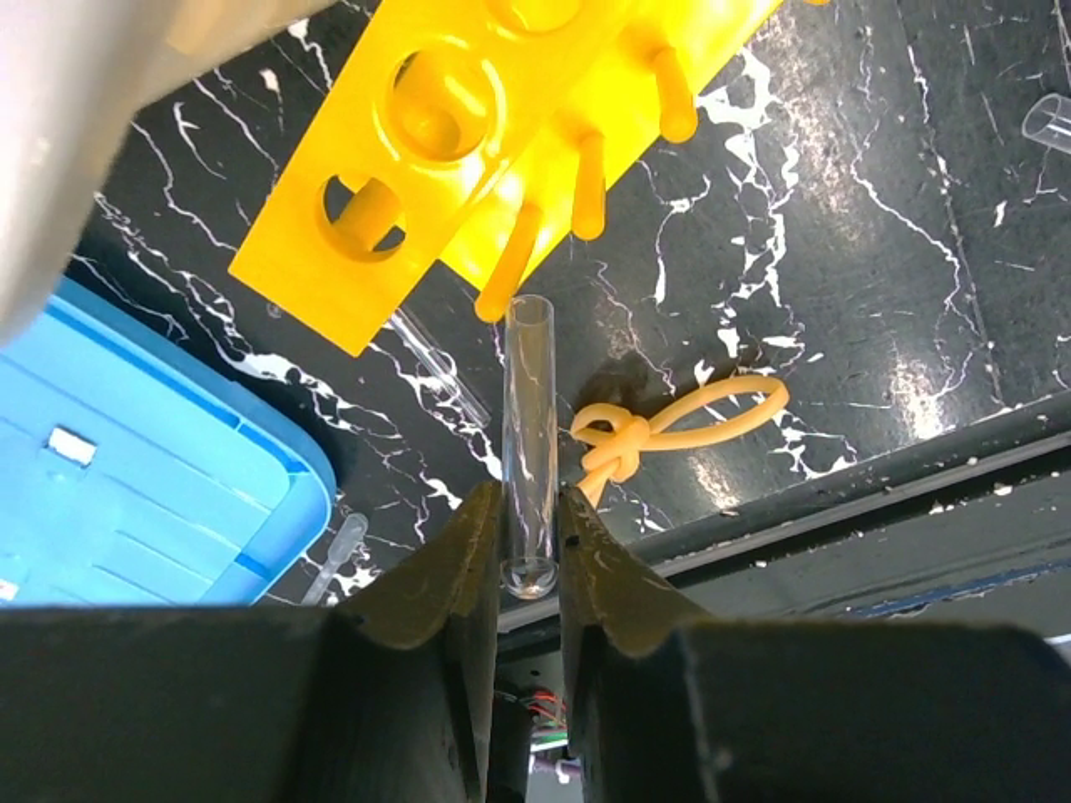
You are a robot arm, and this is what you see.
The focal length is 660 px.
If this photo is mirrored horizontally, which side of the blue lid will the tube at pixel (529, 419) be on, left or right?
left
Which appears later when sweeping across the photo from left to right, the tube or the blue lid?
the tube
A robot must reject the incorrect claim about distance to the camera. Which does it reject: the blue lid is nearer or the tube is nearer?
the blue lid is nearer
